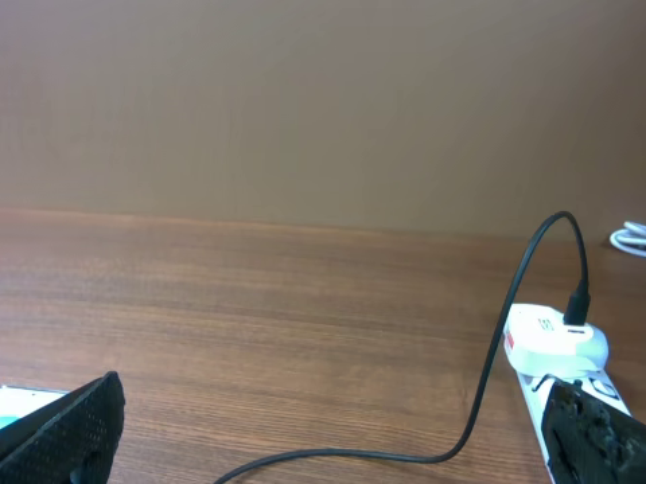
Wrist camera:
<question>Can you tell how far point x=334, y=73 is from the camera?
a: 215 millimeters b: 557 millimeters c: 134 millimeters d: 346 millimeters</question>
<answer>b</answer>
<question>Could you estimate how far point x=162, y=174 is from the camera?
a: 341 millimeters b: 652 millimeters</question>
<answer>b</answer>
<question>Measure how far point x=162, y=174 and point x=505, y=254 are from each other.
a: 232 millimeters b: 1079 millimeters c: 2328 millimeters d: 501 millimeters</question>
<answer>d</answer>
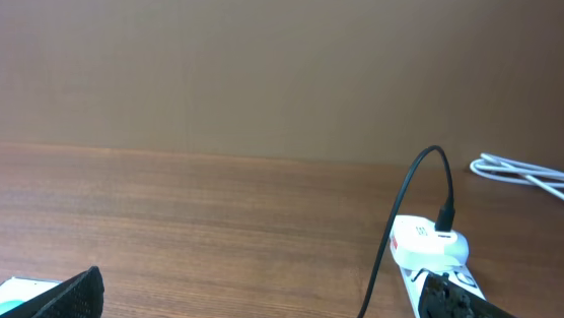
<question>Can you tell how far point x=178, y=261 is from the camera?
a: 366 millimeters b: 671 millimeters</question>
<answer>a</answer>
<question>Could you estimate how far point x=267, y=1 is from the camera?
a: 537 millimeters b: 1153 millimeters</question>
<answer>a</answer>
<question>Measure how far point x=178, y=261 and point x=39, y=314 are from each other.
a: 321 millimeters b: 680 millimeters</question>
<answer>a</answer>
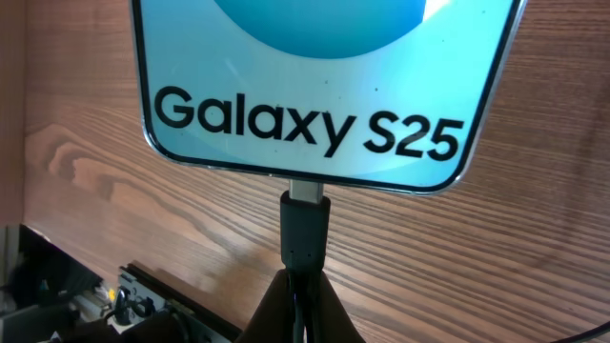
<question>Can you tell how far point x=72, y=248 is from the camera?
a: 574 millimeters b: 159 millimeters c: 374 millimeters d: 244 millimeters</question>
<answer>a</answer>
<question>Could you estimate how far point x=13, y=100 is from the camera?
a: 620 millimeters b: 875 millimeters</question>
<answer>a</answer>
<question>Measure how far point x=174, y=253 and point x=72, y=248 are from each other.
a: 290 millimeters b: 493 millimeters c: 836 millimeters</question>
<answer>a</answer>
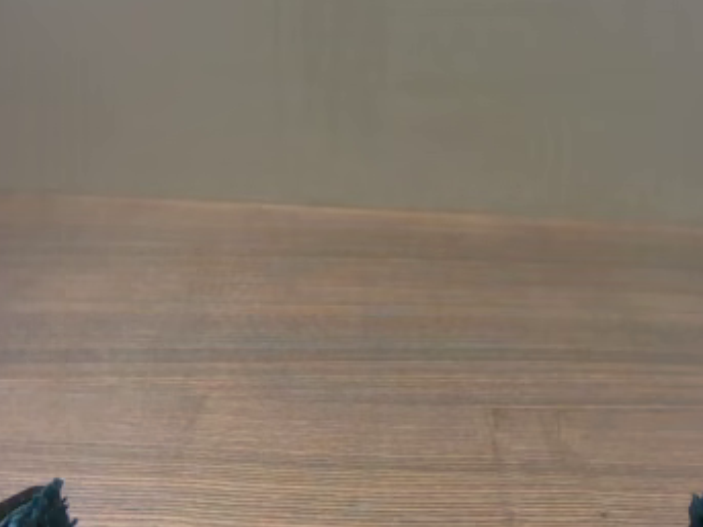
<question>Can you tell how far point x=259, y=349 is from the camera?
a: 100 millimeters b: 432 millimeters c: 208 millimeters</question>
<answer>b</answer>
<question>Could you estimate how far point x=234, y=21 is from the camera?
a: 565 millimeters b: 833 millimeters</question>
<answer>a</answer>
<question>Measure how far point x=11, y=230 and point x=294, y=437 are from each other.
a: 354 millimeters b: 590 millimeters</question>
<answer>a</answer>
